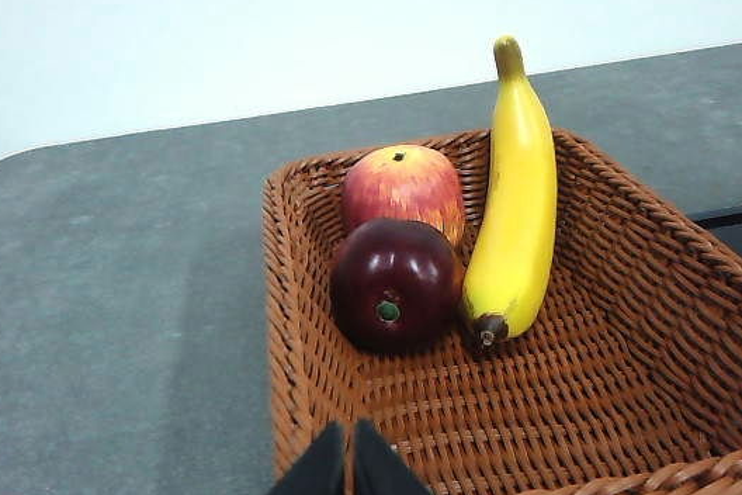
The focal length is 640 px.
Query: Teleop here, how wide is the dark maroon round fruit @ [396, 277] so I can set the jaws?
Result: 2.4 in
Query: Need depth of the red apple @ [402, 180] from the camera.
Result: 13.3 in
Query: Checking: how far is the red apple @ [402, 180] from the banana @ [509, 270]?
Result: 3.1 in
